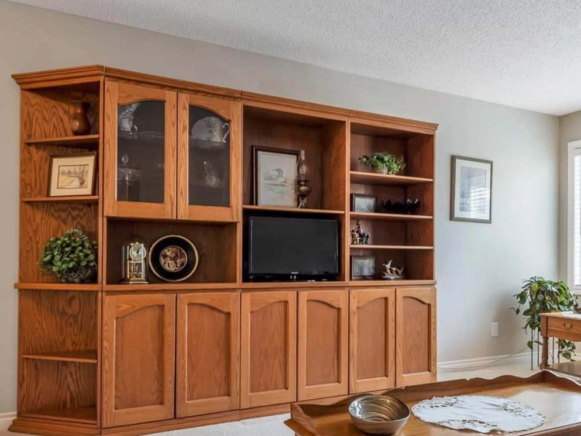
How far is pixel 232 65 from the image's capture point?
3.83 metres

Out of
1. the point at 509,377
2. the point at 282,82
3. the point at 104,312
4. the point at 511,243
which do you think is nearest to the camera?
the point at 509,377

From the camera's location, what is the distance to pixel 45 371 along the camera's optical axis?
10.7 feet

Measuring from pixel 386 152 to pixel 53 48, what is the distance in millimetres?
2501

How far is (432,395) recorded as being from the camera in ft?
6.89

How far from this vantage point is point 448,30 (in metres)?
3.36

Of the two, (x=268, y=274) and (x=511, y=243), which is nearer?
(x=268, y=274)

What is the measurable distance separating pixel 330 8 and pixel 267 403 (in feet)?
8.39

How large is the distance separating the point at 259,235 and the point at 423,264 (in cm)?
149

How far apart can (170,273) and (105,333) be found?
1.87 ft

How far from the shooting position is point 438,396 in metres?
2.10

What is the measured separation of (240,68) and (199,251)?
1378 millimetres

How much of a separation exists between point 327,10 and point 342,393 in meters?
2.57

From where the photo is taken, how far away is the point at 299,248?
3.58 meters

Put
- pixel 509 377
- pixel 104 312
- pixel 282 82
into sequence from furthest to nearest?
pixel 282 82 > pixel 104 312 > pixel 509 377

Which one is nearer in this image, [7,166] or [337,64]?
[7,166]

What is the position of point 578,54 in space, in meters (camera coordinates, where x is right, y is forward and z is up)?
(2.14, 3.57, 1.21)

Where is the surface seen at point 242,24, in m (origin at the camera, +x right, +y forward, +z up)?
(-0.29, 3.48, 1.26)

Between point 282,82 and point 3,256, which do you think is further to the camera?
point 282,82

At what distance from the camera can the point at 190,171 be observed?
3353 millimetres

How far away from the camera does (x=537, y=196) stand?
4.95 m

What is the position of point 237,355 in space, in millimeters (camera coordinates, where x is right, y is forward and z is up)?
(-329, 3239, -892)

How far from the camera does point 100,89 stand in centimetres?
317
